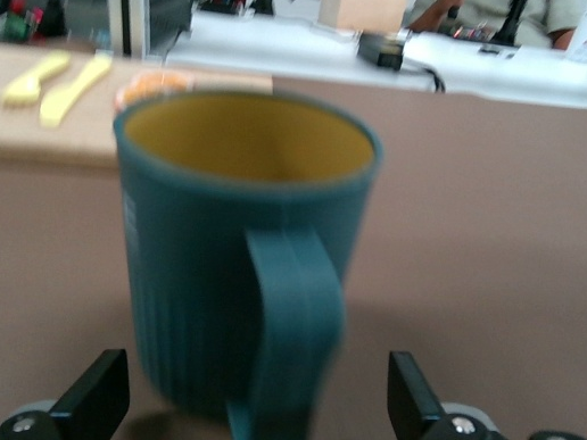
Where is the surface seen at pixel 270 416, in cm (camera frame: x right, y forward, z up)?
(-0.6, 10.9, -4.8)

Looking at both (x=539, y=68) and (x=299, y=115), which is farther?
(x=539, y=68)

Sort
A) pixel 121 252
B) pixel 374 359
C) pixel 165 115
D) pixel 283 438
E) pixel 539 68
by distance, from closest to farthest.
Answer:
pixel 283 438 < pixel 165 115 < pixel 374 359 < pixel 121 252 < pixel 539 68

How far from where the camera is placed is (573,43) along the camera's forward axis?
1127 mm

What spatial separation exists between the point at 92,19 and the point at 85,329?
574mm

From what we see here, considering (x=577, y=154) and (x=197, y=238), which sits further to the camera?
(x=577, y=154)

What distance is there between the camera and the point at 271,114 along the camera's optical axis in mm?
164

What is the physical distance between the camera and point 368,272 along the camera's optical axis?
0.766 feet

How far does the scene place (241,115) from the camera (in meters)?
0.163

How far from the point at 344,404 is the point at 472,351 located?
68 mm

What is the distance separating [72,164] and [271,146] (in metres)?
0.181

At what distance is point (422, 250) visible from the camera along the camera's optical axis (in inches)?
10.15

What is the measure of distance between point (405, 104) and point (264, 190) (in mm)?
479

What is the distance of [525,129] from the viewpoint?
512 millimetres

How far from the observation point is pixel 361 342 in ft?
0.624

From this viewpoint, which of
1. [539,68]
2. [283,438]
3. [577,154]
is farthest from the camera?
[539,68]

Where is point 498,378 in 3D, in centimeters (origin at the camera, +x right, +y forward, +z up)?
(8.5, 18.4, -6.5)

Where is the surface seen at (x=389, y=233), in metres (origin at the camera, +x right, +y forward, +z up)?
(0.058, 0.269, -0.008)

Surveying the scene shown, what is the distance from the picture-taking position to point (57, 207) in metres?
0.245

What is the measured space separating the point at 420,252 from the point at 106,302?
169 millimetres

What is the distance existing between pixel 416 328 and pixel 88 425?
0.139 metres

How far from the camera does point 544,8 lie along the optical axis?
1.406 m

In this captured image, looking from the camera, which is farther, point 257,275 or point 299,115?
point 299,115
